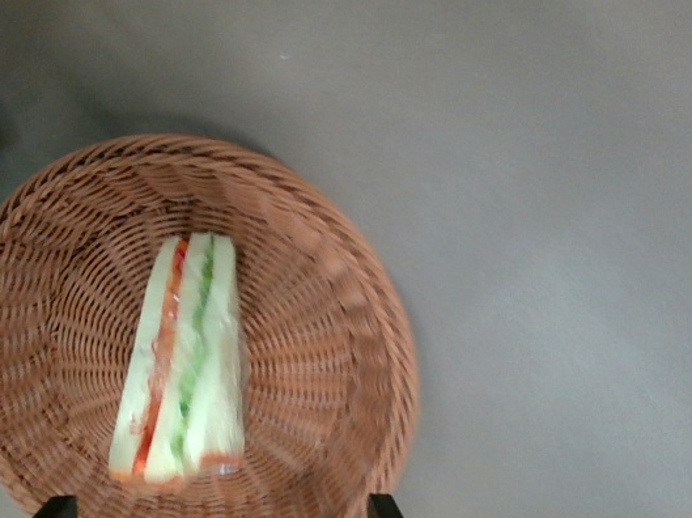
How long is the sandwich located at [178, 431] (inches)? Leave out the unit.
5.7

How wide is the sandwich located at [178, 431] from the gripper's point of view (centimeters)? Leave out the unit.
5.8

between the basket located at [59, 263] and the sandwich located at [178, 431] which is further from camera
basket

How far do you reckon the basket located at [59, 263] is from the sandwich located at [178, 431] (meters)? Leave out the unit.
0.164

